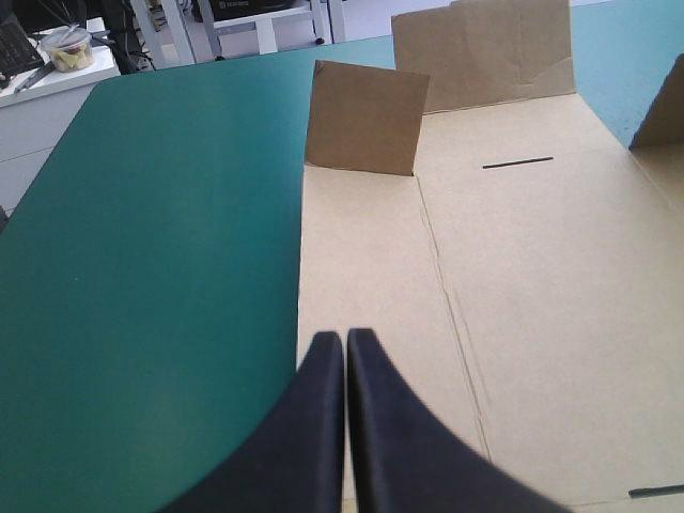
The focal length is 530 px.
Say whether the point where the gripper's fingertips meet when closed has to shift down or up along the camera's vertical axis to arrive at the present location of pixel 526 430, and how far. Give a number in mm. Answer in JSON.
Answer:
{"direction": "down", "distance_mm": 72}

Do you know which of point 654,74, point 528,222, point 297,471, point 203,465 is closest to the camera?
point 297,471

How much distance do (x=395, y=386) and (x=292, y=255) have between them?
1.030 ft

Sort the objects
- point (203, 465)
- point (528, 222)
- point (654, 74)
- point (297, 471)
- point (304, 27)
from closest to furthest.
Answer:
point (297, 471), point (203, 465), point (528, 222), point (654, 74), point (304, 27)

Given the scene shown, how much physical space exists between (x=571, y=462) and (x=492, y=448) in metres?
0.037

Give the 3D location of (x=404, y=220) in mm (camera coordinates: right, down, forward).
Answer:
(52, -8, 414)

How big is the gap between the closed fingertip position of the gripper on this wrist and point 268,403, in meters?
0.203

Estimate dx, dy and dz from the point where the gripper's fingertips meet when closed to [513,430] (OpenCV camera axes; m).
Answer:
(0.089, 0.072, 0.156)

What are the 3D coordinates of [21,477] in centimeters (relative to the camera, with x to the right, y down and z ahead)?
(-17.3, 13.6, 29.2)

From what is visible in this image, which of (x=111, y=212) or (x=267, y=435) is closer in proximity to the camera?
(x=267, y=435)

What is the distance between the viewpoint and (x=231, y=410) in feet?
1.005

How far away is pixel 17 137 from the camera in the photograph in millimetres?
1300

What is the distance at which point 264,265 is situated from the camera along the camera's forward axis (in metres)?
0.396

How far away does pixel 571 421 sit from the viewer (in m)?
0.276

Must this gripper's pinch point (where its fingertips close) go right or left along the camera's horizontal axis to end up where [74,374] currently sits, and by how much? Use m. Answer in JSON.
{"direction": "left", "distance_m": 0.170}

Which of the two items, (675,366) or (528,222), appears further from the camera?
(528,222)

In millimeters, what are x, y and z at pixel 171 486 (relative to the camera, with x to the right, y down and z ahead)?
(-86, 133, 277)

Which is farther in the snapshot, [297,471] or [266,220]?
[266,220]

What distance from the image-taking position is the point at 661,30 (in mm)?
616

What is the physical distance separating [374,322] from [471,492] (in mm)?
280

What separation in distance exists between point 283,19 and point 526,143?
2.054 metres

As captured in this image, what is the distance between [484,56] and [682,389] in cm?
33.0

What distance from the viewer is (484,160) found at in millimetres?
460

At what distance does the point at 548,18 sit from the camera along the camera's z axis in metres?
0.483

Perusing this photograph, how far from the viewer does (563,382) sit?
0.293 m

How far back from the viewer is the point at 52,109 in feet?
4.203

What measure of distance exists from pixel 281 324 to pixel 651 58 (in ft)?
1.622
